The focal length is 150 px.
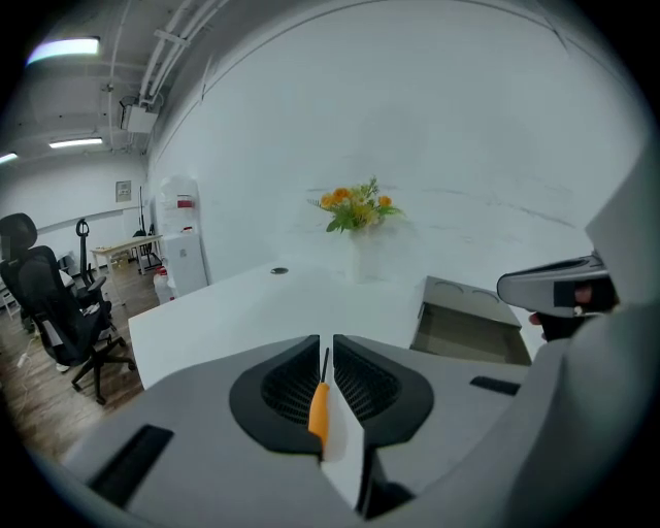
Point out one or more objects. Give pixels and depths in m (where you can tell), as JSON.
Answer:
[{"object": "screwdriver", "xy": [319, 406]}, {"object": "container", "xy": [468, 328], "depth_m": 0.261}]

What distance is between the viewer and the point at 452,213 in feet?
1.232

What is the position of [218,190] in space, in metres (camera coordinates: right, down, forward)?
(-0.727, -0.472, 0.836)

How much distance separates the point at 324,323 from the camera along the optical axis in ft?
1.028

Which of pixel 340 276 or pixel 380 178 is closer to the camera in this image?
pixel 380 178

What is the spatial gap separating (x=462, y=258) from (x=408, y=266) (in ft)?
0.562

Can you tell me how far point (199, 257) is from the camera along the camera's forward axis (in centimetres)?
109.7

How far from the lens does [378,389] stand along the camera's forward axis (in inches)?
2.39

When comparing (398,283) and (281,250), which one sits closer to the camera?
(398,283)

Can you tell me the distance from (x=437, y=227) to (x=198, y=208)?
5.130 ft

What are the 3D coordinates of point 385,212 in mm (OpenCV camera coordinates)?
(149, -132, 392)

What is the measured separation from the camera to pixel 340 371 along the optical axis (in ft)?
0.301

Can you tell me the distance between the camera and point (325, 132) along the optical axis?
469 millimetres

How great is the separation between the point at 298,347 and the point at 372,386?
4.8 centimetres

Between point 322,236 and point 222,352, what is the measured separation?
0.478 meters

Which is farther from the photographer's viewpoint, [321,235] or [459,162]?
[321,235]

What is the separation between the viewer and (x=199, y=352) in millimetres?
202

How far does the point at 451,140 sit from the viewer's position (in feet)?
1.027
